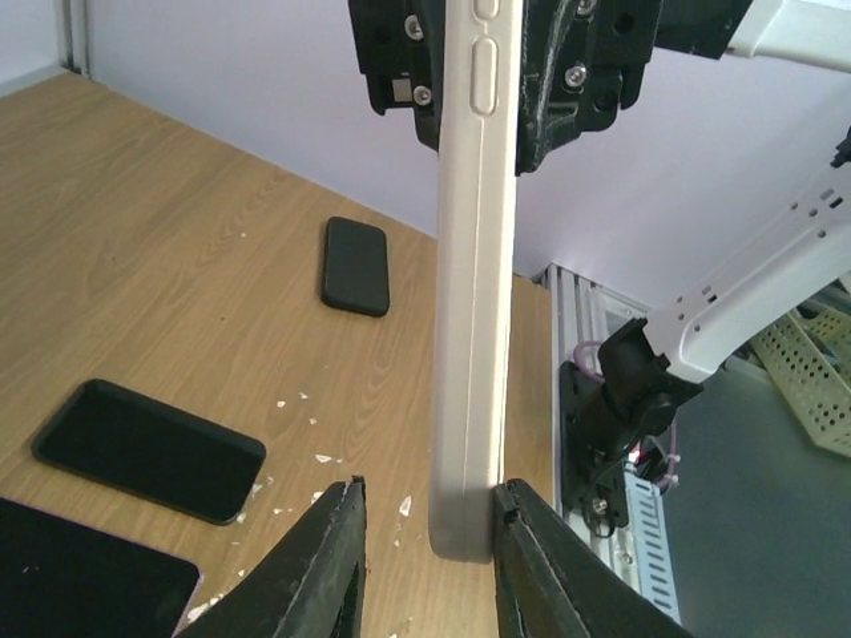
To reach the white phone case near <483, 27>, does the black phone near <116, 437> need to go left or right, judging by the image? right
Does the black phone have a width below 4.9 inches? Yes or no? yes
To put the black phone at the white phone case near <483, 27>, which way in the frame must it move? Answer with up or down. up
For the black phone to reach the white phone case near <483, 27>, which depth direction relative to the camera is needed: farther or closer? closer
